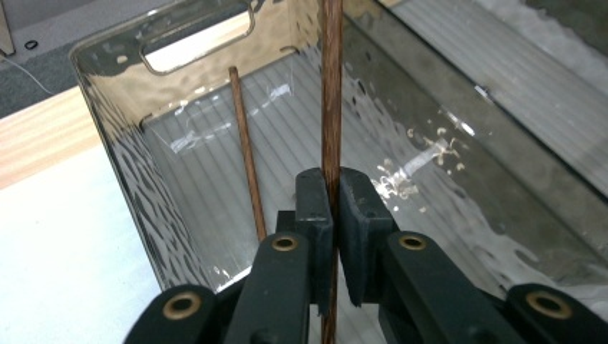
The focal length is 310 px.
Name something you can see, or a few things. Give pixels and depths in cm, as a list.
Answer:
- dark brown wooden chopstick (330,108): 8.4 cm

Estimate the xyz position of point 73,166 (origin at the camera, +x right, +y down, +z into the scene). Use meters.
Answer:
(-0.174, -0.004, 0.234)

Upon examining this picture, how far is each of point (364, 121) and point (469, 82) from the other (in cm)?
8.4

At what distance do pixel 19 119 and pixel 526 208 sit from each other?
1.281 feet

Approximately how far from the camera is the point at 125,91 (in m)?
0.223

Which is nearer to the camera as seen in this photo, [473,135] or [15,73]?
[473,135]

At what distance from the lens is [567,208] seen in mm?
149

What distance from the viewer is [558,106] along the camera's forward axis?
238 mm

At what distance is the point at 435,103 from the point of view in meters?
0.161

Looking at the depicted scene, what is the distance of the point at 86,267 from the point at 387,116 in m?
0.220

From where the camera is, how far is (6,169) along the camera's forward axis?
0.256 m

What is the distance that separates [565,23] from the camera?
26.1 centimetres

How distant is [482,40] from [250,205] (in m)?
0.244

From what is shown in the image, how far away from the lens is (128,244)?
0.207 m

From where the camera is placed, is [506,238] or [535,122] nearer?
[506,238]

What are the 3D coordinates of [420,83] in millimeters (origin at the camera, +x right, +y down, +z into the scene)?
(62, -47, 164)

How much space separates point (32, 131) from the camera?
0.898ft

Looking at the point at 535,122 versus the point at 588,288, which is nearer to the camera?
the point at 588,288
